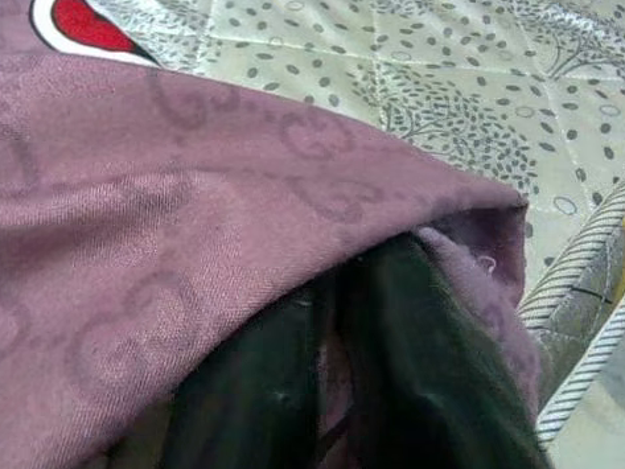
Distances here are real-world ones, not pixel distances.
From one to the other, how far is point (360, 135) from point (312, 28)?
20.9 cm

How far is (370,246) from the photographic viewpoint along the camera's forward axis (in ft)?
0.248

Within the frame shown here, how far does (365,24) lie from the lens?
1.024 feet

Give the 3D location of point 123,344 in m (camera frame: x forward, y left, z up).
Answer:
(0.066, 0.023, -0.014)

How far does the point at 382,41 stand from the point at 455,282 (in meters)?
0.250

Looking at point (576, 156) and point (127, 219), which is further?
point (576, 156)

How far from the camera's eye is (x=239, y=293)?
65 mm

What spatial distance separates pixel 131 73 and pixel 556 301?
18.8 centimetres

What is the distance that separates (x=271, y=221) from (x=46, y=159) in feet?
0.134

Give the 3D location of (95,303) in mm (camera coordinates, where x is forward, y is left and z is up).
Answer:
(73, 30, -9)

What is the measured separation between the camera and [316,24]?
0.304 meters

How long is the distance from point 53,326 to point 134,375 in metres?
0.018

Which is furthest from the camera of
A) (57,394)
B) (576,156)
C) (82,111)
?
(576,156)

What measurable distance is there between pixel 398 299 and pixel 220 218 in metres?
0.027

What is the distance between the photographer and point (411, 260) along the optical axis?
0.242 ft

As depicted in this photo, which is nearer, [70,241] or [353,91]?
[70,241]

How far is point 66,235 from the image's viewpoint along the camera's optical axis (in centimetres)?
7.9

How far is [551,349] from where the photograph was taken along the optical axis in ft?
0.705

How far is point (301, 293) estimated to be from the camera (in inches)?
2.68

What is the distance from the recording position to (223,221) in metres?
0.074

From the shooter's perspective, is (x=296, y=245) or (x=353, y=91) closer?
(x=296, y=245)

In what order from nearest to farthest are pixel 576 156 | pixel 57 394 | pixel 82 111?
pixel 57 394 → pixel 82 111 → pixel 576 156

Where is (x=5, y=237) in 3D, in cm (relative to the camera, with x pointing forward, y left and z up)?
(7.8, 4.6, 0.0)
